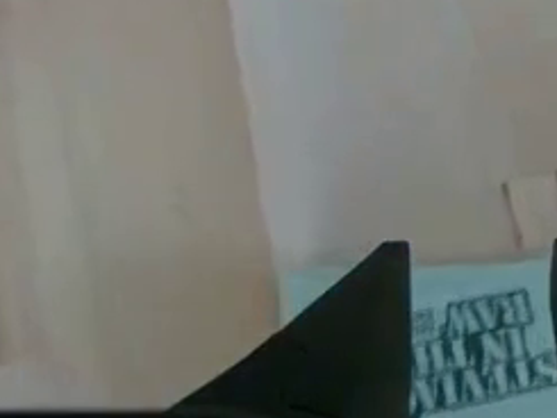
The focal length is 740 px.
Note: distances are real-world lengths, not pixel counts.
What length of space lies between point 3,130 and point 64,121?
0.012m

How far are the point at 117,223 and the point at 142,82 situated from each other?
0.026 metres

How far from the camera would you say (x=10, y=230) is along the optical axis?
0.486ft

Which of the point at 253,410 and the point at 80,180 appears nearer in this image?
the point at 253,410

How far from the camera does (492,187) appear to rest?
0.428 ft

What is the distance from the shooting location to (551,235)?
5.06 inches

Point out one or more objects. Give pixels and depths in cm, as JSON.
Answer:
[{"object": "packet", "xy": [480, 360], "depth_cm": 13.0}]

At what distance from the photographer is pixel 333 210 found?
0.447 ft

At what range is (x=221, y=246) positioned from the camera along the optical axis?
0.140 metres

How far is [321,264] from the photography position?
13.7 cm

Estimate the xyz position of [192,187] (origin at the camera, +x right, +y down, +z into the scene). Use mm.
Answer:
(-15, -4, 141)

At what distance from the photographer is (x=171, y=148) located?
5.60 inches

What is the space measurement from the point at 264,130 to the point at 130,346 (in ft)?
0.151

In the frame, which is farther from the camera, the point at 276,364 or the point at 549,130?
the point at 549,130

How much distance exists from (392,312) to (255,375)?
22 mm

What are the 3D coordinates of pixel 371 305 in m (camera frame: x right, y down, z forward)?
(0.010, 0.011, 0.082)

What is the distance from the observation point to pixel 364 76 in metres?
0.135
